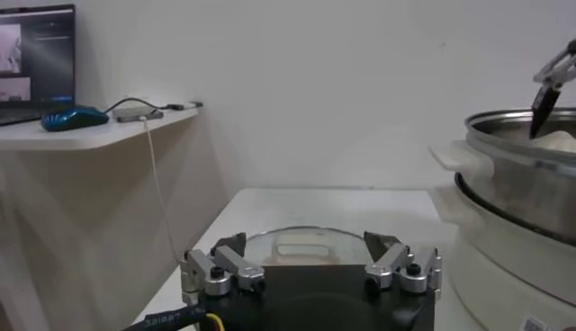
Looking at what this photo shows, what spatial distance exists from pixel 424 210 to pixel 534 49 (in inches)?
15.05

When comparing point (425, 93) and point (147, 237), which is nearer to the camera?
point (425, 93)

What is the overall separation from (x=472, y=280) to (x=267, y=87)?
0.538 m

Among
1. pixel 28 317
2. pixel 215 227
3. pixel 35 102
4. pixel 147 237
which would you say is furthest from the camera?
pixel 28 317

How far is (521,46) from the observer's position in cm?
58.2

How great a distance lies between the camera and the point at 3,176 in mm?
875

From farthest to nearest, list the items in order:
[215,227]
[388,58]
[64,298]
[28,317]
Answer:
[64,298] > [28,317] > [388,58] > [215,227]

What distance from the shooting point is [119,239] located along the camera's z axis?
884 mm

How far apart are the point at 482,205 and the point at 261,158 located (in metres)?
0.524

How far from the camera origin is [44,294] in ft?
3.324

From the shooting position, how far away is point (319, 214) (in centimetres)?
61.1

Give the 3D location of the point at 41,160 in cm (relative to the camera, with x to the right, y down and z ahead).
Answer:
(-71.1, -2.2, 83.5)

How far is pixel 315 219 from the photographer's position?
0.587 metres

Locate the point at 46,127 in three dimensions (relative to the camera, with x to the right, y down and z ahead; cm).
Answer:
(-38.6, -6.5, 46.1)

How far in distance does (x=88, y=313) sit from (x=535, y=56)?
1.456 meters

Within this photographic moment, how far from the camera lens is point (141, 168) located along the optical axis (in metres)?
0.794

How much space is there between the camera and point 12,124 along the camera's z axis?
0.572m

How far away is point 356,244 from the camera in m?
0.498

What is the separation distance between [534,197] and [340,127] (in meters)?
0.467

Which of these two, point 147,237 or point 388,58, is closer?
point 388,58

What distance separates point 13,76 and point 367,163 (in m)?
0.893

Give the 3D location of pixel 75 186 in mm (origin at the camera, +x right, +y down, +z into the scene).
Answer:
(-624, 53, 846)

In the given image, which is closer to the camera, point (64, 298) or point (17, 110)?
point (17, 110)
